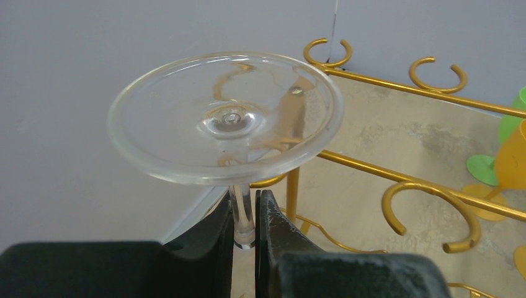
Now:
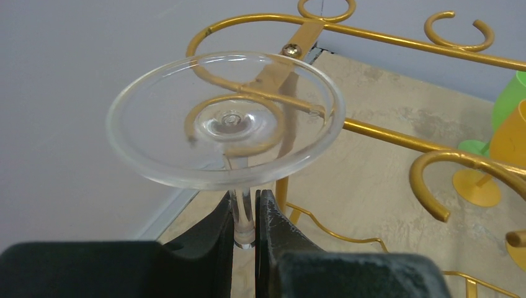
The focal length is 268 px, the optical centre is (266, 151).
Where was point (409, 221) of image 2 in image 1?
[416, 233]
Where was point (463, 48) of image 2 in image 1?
[440, 91]
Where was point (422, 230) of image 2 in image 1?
[428, 243]
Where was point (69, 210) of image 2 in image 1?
[107, 218]
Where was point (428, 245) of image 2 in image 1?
[435, 257]
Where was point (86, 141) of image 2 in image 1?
[123, 158]
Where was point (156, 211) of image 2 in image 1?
[178, 219]
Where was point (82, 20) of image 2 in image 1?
[125, 59]
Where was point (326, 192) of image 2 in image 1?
[336, 204]
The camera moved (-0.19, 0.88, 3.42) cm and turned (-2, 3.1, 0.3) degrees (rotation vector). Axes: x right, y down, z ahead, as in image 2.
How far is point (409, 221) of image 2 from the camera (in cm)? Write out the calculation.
Match in image 1: (416, 233)
Lens distortion: small
Corrected for the turn = (416, 233) rotated by (2, -3.1, -0.3) degrees = (397, 220)
Parallax in x = 397 - 409 = -12 px
Pixels from centre = 397 - 266 = 131 px
Depth = (focal length * move right - pixels from centre * move ahead) / parallax = (268 * (-0.19) - 131 * 3.42) / (-12) = (-50.92 - 448.02) / (-12) = -498.94 / (-12) = 41.6 cm
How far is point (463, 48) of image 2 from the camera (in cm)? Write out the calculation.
Match in image 1: (440, 91)
Lens distortion: small
Corrected for the turn = (440, 91) rotated by (2, -3.1, -0.3) degrees = (421, 82)
Parallax in x = 421 - 463 = -42 px
Pixels from centre = 421 - 266 = 155 px
Depth = (focal length * move right - pixels from centre * move ahead) / parallax = (268 * (-0.19) - 155 * 3.42) / (-42) = (-50.92 - 530.1) / (-42) = -581.02 / (-42) = 13.8 cm
